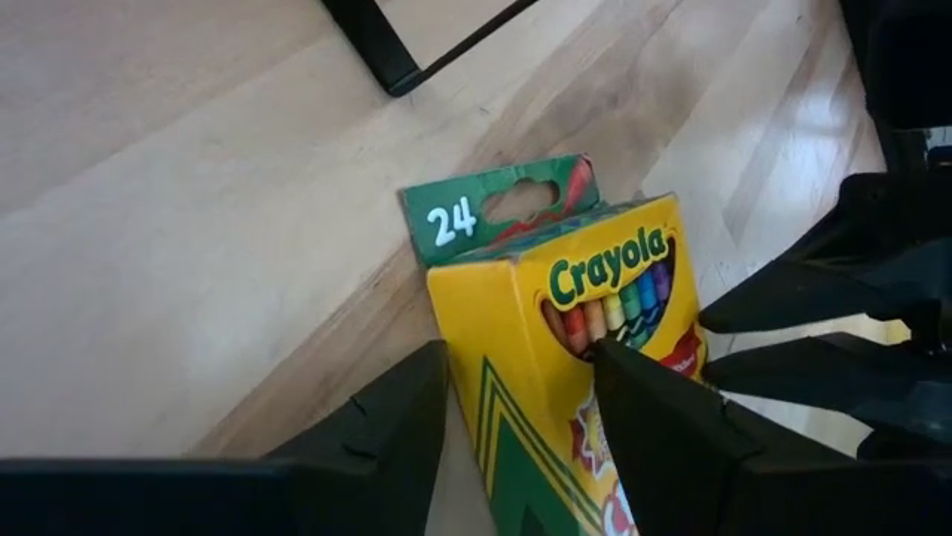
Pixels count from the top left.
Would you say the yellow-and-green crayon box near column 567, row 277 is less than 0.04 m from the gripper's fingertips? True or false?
True
